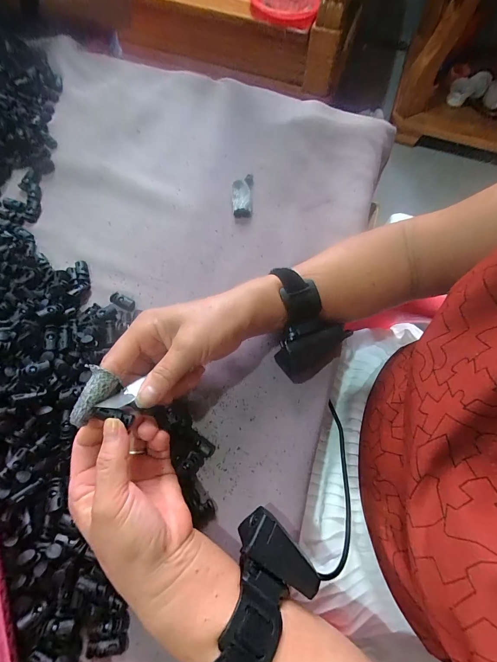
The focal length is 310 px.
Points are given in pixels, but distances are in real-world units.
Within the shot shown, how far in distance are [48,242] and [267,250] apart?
0.902ft

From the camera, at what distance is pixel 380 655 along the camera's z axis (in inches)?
14.29

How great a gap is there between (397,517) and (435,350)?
14.9 centimetres

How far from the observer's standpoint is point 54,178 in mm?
412

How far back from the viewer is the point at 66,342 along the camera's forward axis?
30.8 cm

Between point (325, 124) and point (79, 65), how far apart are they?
16.50 inches

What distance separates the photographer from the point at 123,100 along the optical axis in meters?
0.467

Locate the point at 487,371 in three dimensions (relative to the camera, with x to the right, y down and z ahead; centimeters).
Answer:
(14.9, 2.5, 19.2)

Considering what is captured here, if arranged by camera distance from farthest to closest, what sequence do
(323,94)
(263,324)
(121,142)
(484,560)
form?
1. (323,94)
2. (121,142)
3. (263,324)
4. (484,560)

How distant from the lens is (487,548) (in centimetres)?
16.8

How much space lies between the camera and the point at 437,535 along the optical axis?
19.1 centimetres

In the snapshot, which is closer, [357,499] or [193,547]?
[193,547]

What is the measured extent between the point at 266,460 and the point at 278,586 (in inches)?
3.74

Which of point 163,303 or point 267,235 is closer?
point 163,303

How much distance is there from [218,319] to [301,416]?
0.143 metres

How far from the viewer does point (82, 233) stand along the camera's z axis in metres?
0.393

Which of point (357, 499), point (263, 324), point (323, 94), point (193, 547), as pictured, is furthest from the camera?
point (323, 94)

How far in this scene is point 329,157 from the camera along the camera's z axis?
0.431 metres

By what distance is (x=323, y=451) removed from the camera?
0.399m

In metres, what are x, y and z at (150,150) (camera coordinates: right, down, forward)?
(-0.143, -0.263, 0.447)

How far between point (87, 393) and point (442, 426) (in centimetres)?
24.8

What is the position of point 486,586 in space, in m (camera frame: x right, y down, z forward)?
(0.125, 0.134, 0.161)

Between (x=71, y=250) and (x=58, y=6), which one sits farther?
(x=58, y=6)
